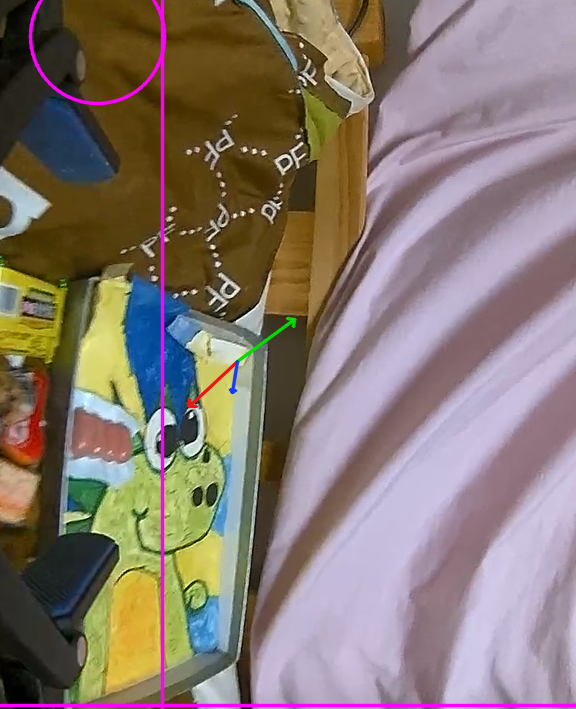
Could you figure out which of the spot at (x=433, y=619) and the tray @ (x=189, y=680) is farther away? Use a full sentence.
For the spot at (x=433, y=619) versus the tray @ (x=189, y=680), the deeper object is the spot at (x=433, y=619).
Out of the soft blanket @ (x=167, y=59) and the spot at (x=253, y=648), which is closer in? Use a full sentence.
Between the spot at (x=253, y=648) and the soft blanket @ (x=167, y=59), the nearer to the camera turns out to be the soft blanket @ (x=167, y=59).
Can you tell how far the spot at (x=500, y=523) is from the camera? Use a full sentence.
Judging by eye, the spot at (x=500, y=523) is 0.543 metres from the camera.
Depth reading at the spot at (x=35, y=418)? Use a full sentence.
The spot at (x=35, y=418) sits 0.334 metres from the camera.
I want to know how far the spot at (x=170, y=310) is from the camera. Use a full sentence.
From the viewpoint of this photo, the spot at (x=170, y=310) is 0.445 metres away.
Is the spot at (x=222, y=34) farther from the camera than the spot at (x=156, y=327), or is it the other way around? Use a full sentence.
As for the spot at (x=222, y=34) and the spot at (x=156, y=327), the farther away is the spot at (x=156, y=327).
